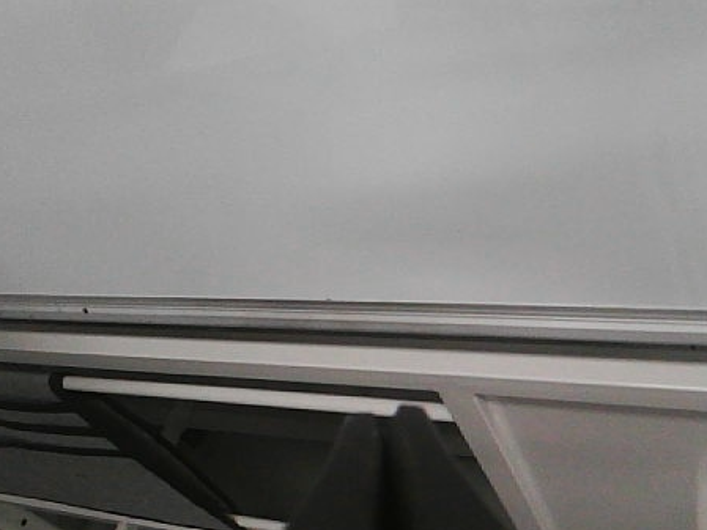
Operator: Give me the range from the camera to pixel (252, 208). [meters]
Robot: Measured from the camera, pixel (252, 208) is 0.314 m away.
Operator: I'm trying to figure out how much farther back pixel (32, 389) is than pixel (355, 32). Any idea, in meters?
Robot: Along the optical axis, pixel (32, 389) is offset behind pixel (355, 32) by 0.352 m.
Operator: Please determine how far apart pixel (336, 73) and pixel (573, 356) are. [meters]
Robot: As the crow flies, pixel (336, 73) to pixel (573, 356) is 0.182 m.
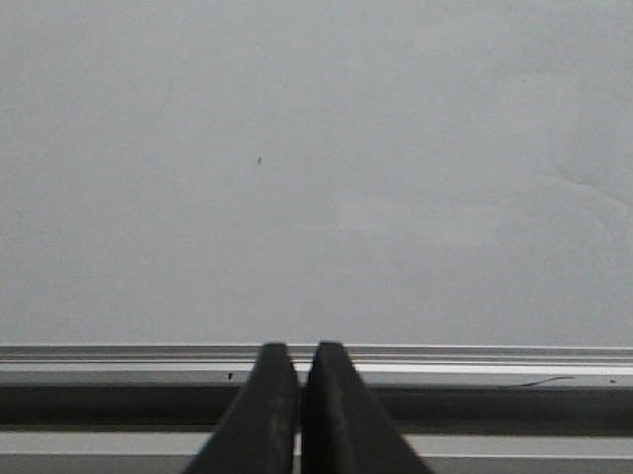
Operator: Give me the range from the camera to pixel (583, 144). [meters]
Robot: Measured from the camera, pixel (583, 144) is 0.269 m away.
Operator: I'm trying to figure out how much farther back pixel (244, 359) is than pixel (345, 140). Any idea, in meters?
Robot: Along the optical axis, pixel (244, 359) is offset behind pixel (345, 140) by 0.044 m.
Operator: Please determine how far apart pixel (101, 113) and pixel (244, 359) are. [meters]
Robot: As the crow flies, pixel (101, 113) to pixel (244, 359) is 0.121 m.
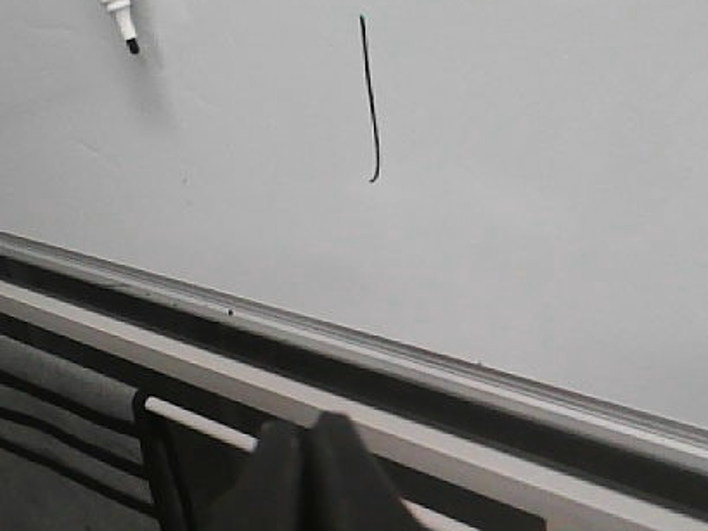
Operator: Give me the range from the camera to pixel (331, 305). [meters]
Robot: Measured from the camera, pixel (331, 305) is 0.431 m away.
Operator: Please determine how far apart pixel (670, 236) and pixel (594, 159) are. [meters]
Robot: As the crow flies, pixel (670, 236) to pixel (594, 159) is 0.038 m.
